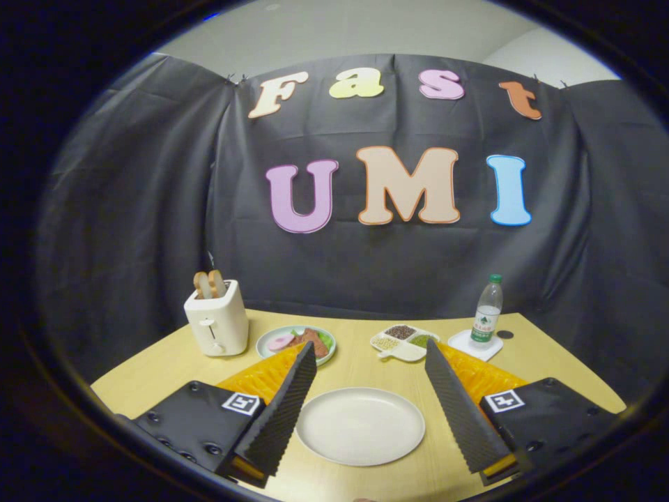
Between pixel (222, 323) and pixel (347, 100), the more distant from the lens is pixel (347, 100).
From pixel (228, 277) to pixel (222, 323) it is 22 in.
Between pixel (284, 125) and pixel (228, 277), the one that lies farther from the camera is pixel (228, 277).
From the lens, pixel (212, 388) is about 3 in away.
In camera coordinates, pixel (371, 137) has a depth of 29 in.
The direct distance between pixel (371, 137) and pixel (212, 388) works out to 34 in.
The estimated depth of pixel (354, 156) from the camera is 30 in.
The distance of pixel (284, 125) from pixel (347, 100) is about 11 in.
